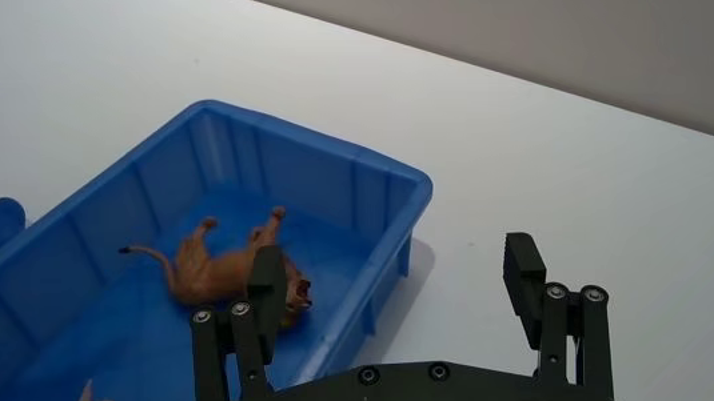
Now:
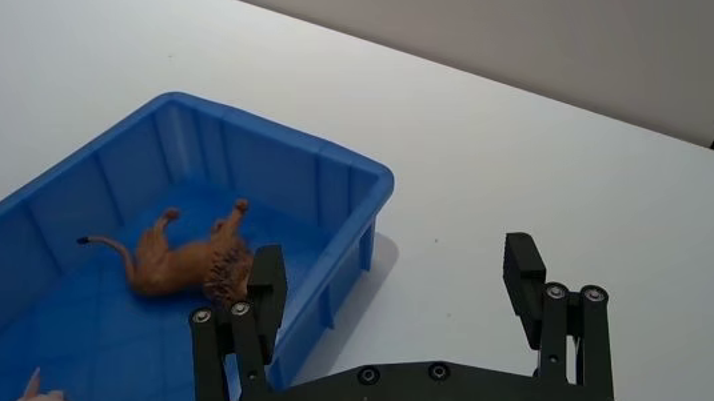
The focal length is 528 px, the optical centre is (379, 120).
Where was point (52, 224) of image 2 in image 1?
[94, 235]
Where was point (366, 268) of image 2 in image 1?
[404, 274]
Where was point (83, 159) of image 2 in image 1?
[123, 170]
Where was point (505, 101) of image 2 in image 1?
[533, 101]
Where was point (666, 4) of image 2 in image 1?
[700, 0]
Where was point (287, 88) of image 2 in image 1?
[314, 91]
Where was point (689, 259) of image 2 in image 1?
out of view
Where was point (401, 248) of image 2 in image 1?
[437, 253]
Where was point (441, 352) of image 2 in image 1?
[483, 358]
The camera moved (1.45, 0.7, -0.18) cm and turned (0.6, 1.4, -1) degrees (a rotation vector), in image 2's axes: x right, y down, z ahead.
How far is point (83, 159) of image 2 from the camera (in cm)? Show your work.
Match in image 1: (123, 170)
Lens distortion: small
Without the rotation = (123, 170) rotated by (-0.6, -1.4, 1) degrees = (106, 172)
Disparity in x = 106 - 83 = 23 px
Pixels from centre = 106 - 379 = -273 px
Depth = (focal length × move right - pixels from centre × move ahead) / disparity = (528 × 1.45 - (-273) × (-0.18)) / 23 = (765.6 - 49.14) / 23 = 716.46 / 23 = 31.2 cm
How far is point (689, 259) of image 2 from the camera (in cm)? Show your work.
Match in image 1: out of view, so can't triangulate
Depth ≈ 36.2 cm
